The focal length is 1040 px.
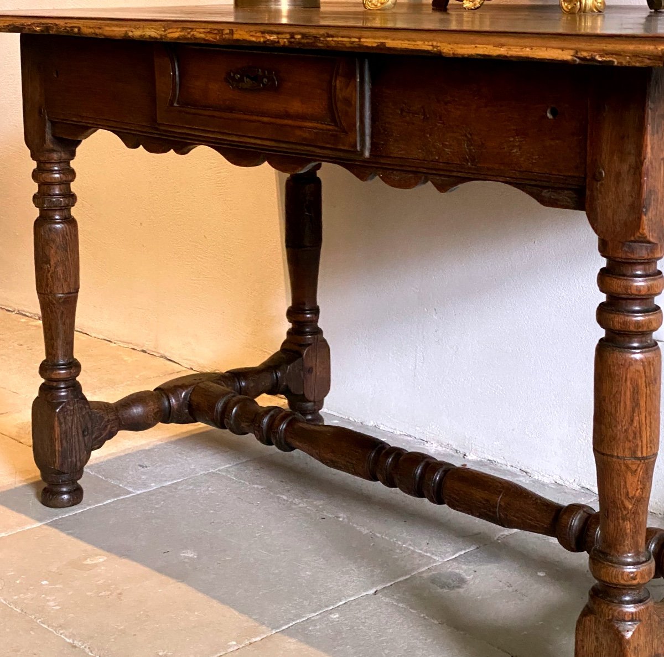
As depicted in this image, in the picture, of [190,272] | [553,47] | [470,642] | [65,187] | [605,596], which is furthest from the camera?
[190,272]

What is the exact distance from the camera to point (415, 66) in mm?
1472

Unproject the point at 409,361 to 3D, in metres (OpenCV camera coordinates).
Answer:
(0.20, 0.09, 2.71)

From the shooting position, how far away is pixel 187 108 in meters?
1.81

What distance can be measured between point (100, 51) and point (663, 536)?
1.36 meters

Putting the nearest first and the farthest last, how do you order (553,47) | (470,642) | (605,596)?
(553,47)
(605,596)
(470,642)

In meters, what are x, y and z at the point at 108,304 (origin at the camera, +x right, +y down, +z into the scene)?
(-0.79, -0.09, 3.69)

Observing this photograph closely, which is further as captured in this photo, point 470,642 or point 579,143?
point 470,642

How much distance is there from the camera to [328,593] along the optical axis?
6.42ft

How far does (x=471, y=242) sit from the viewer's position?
249 centimetres

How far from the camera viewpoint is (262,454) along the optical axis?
267cm

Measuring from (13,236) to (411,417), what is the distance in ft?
6.76

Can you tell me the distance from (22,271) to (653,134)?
127 inches

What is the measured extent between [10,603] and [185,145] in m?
0.90

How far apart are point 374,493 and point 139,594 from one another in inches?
26.3

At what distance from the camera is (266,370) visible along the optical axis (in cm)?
264

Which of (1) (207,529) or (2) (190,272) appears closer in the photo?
(1) (207,529)

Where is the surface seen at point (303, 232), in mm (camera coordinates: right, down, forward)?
(-71, -238, 2588)

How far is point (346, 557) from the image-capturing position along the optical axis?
2104 millimetres

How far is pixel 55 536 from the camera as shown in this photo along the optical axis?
7.25 feet

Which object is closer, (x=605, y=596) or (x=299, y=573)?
(x=605, y=596)

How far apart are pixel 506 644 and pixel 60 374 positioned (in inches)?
44.4

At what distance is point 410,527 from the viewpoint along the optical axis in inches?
88.4
